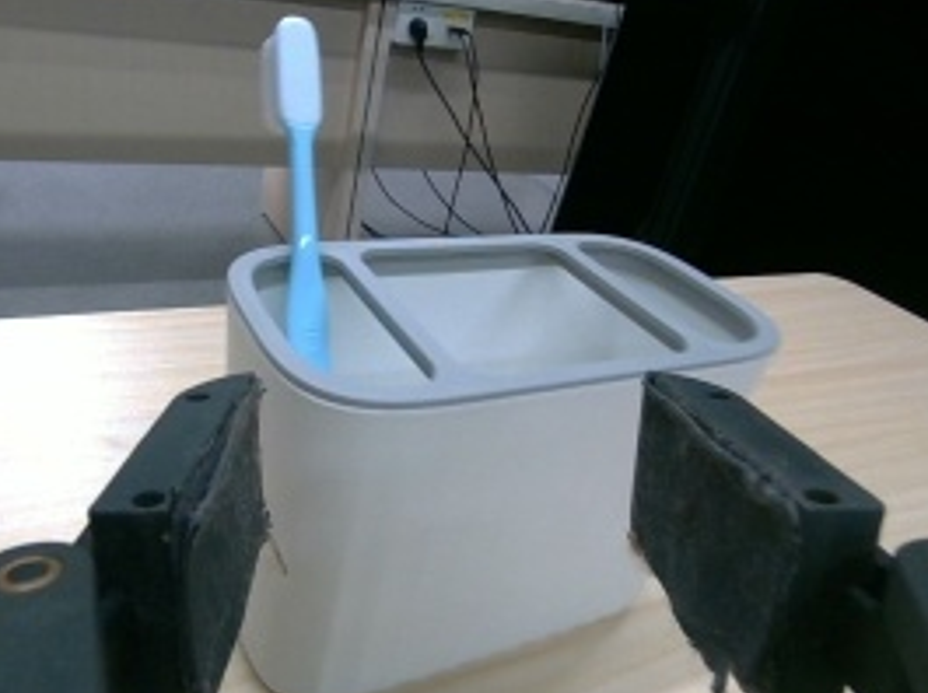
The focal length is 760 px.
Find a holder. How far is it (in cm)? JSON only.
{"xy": [439, 519], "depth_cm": 18.2}
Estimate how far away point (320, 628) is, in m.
0.192
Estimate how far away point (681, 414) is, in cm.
9.2
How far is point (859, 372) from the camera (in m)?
0.478
